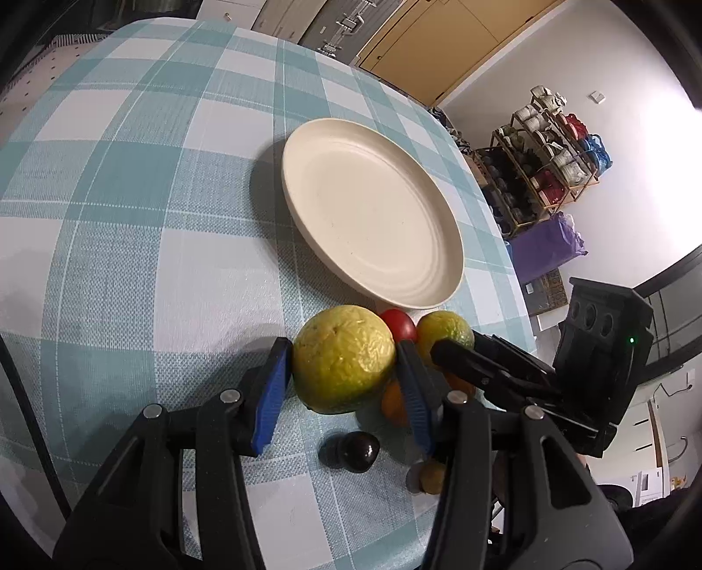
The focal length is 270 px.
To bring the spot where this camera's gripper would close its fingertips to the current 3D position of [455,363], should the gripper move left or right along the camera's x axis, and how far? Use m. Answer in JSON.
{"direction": "right", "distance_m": 0.075}

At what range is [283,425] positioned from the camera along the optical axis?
14.4 cm

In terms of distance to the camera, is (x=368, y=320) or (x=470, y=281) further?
(x=470, y=281)

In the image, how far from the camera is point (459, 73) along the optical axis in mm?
2207

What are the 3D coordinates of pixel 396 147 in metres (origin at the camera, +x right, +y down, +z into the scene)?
(0.065, -0.159, 0.304)

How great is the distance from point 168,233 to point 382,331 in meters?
0.147

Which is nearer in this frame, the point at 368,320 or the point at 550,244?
the point at 368,320

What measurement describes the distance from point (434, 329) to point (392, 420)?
0.074 meters

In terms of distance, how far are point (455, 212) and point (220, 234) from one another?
0.350 meters

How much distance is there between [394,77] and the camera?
229.9 cm

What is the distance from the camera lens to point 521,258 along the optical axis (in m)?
1.521

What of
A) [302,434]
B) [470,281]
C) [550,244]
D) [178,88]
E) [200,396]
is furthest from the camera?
[550,244]

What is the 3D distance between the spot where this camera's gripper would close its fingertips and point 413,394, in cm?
5.0

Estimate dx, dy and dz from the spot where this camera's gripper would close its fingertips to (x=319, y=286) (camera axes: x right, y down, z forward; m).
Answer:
(-0.018, -0.027, 0.070)

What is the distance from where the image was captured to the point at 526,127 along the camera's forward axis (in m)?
1.395

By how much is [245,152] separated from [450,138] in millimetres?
567

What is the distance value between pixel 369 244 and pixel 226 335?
151 mm

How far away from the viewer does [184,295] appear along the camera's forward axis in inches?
5.62

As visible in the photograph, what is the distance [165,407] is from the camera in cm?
11.1

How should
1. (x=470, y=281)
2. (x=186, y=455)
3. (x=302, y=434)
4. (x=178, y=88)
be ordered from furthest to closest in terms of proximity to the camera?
(x=470, y=281), (x=178, y=88), (x=302, y=434), (x=186, y=455)

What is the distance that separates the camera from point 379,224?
269mm

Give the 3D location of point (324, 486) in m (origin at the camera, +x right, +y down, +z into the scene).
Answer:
(-0.013, 0.138, 0.136)

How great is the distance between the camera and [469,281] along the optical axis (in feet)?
1.092

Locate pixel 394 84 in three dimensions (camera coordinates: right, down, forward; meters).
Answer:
(0.539, -2.074, 2.369)

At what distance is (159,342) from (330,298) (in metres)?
0.124

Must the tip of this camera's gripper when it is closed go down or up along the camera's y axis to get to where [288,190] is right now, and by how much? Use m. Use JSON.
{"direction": "up", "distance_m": 0.094}

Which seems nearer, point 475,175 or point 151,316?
point 151,316
